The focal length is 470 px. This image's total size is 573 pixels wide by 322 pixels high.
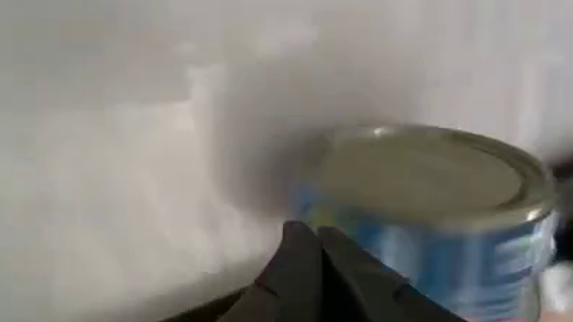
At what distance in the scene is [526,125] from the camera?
0.221 meters

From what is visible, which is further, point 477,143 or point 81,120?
point 477,143

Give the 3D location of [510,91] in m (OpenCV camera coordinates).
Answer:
(0.100, -0.031, 0.208)

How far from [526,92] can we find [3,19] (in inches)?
8.15

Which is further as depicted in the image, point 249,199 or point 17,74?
point 249,199

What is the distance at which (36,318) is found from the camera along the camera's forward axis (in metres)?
0.152

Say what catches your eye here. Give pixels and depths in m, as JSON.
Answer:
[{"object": "blue-labelled can", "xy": [425, 227], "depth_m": 0.126}]

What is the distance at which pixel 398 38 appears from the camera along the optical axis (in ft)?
0.561

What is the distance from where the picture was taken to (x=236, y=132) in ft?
0.516

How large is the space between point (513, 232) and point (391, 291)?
0.248ft

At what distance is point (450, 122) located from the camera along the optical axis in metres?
0.199

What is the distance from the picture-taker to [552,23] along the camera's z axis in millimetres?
202

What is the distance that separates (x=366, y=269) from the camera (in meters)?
0.079

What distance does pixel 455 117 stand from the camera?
0.200 metres

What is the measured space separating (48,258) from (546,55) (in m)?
0.218

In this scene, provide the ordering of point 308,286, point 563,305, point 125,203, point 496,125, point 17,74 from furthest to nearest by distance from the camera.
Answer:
1. point 563,305
2. point 496,125
3. point 125,203
4. point 17,74
5. point 308,286

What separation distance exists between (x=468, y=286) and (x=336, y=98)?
78 millimetres

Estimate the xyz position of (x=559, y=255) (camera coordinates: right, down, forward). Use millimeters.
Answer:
(157, 54, 268)
